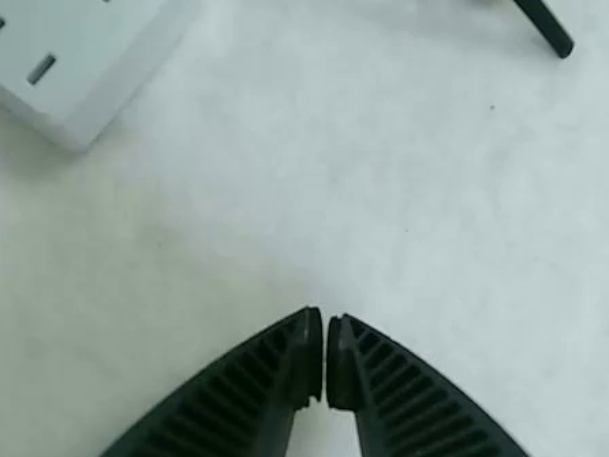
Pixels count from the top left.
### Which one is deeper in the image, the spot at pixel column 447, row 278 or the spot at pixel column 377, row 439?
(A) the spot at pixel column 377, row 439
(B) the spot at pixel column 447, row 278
B

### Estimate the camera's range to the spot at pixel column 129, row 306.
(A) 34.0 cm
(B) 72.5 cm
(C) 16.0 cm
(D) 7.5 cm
C

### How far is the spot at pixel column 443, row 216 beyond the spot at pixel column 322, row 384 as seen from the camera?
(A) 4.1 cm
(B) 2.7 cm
B

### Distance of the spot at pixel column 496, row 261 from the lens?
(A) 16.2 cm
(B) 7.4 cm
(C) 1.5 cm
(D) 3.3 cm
A

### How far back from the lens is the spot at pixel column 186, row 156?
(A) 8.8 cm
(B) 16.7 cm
B

